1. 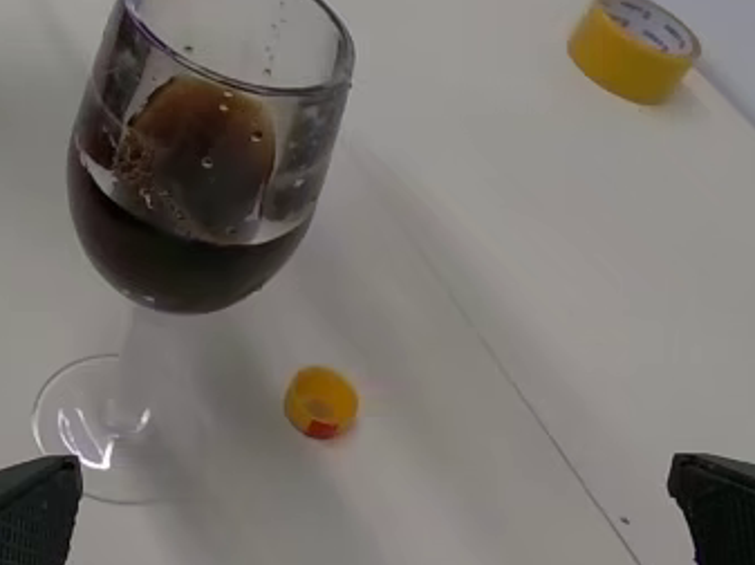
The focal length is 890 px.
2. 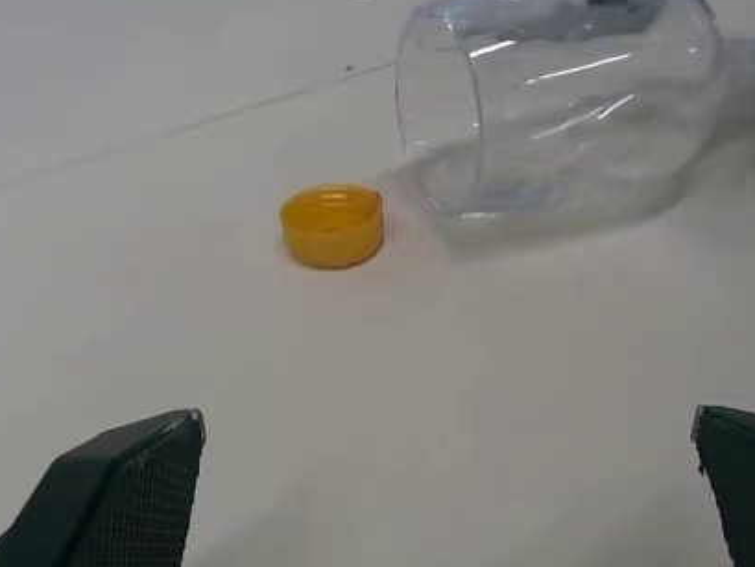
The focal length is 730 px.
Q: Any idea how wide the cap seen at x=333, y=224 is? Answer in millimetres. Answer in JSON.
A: {"result_mm": 29}
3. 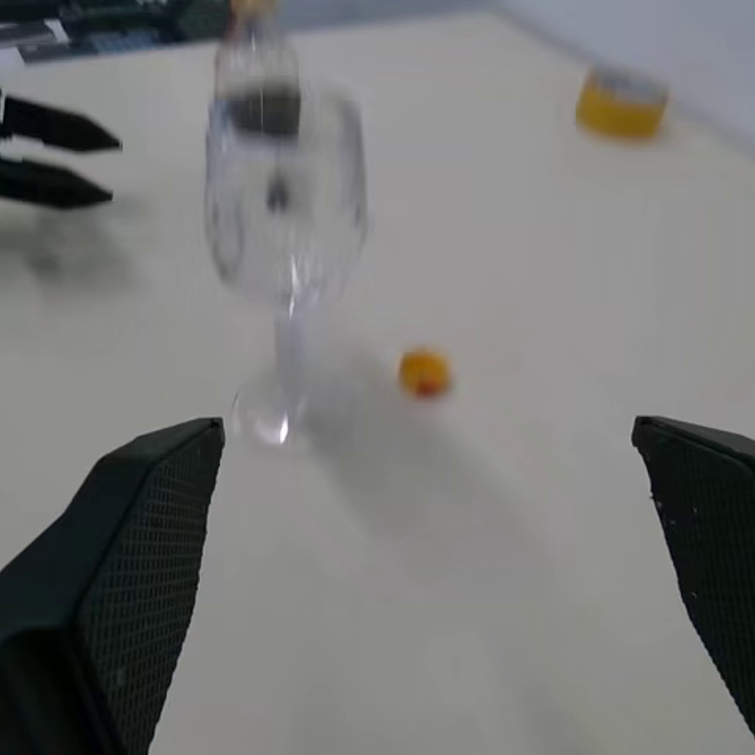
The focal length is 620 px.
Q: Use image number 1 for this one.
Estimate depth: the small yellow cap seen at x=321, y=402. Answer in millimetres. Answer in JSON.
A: {"result_mm": 365}
